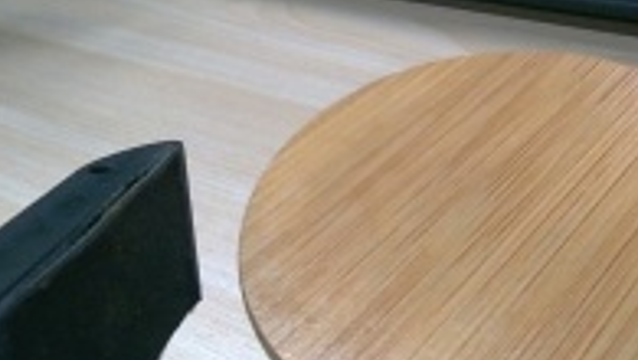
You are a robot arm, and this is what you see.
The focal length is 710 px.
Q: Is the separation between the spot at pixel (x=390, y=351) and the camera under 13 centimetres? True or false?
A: True.
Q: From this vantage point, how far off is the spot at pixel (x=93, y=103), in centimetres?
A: 29.7 centimetres.
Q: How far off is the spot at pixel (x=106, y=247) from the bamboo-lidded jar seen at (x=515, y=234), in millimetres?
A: 45 millimetres.
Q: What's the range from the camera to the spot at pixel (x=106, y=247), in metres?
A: 0.078 metres.
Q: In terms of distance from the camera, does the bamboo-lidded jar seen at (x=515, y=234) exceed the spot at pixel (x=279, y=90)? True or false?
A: False.
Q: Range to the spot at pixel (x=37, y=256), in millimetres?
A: 71 millimetres.
